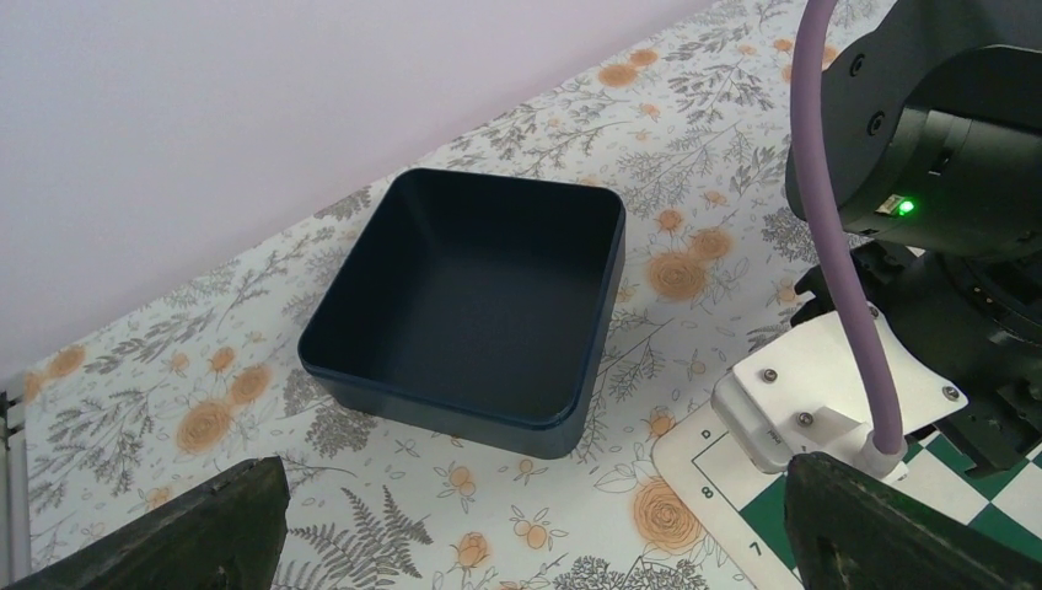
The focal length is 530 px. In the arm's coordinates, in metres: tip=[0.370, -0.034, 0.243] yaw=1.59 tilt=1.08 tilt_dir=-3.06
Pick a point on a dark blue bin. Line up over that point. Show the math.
Dark blue bin: at (450, 344)
Going straight down, the gripper lands: below the image
Gap right in the image ≈ -0.090 m
Gap up in the image ≈ 0.176 m
Image right, in the arm's axes = (cos(yaw), sin(yaw)) = (cos(1.59), sin(1.59)) = (-0.019, 1.000)
Image up, in the arm's axes = (-sin(yaw), cos(yaw)) = (-1.000, -0.019)
Move = gap right · image right + gap up · image up = -0.090 · (-0.019, 1.000) + 0.176 · (-1.000, -0.019) = (-0.174, -0.093) m
Goal = tip + move = (0.370, -0.034) + (-0.174, -0.093) = (0.196, -0.127) m
Length of the move = √((-0.174)² + (-0.093)²) = 0.197 m
Lined up before the move (within 0.02 m)? 0.197 ≥ 0.02, so no
